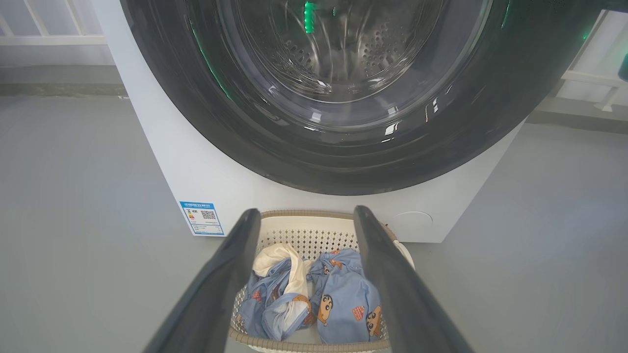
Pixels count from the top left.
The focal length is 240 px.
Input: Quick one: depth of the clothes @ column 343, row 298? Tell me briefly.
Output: 0.398 meters.
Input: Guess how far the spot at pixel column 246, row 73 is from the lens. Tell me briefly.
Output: About 0.321 meters.
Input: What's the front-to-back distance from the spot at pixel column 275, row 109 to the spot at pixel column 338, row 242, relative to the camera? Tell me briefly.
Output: 0.160 meters behind.
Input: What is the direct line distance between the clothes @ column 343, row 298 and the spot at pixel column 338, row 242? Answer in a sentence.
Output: My estimate is 0.122 meters.
